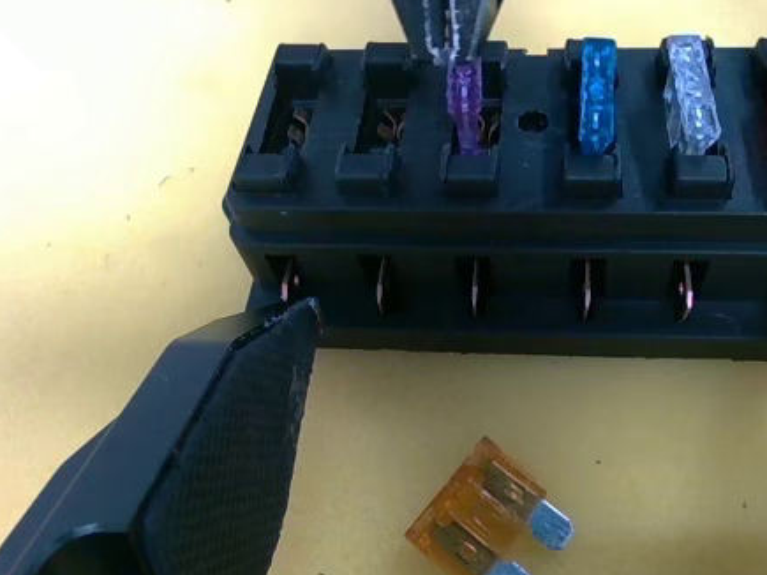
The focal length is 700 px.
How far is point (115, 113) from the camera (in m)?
0.156
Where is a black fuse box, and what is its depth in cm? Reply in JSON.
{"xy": [531, 246], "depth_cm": 10.2}
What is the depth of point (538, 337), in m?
0.110
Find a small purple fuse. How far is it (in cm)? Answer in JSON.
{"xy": [464, 73], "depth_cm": 9.6}
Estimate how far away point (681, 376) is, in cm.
11.3
